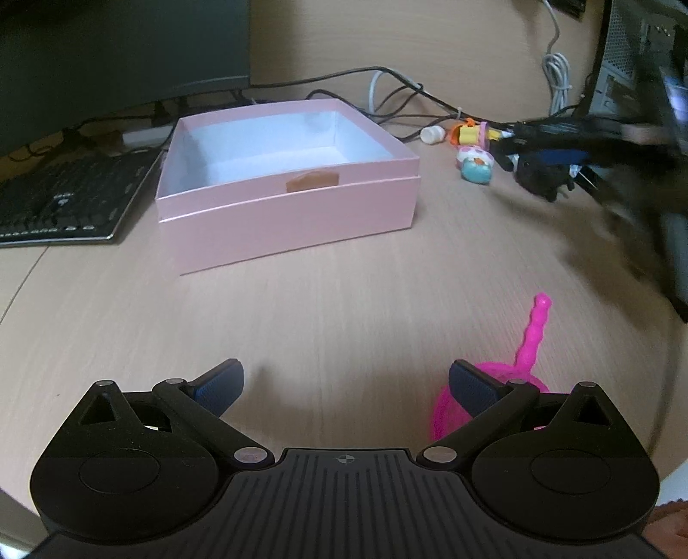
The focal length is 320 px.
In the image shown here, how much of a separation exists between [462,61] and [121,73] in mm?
501

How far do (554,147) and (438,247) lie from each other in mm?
129

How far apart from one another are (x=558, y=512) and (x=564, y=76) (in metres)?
0.620

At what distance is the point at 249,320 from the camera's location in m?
0.199

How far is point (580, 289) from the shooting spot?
0.793ft

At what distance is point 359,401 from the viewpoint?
16.6 cm

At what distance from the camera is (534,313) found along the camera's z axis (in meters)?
0.214

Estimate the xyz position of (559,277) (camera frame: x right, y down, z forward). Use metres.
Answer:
(0.198, -0.006, 0.250)

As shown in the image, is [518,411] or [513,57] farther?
[513,57]

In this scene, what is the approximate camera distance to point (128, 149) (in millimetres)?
390

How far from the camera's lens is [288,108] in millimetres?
337

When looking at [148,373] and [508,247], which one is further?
[508,247]

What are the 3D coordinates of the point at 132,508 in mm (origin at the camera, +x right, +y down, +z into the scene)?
(-38, 40, 37)

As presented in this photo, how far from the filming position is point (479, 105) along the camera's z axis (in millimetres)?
456

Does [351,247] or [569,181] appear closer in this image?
[351,247]

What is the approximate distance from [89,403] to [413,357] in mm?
168

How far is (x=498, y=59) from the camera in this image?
393 millimetres
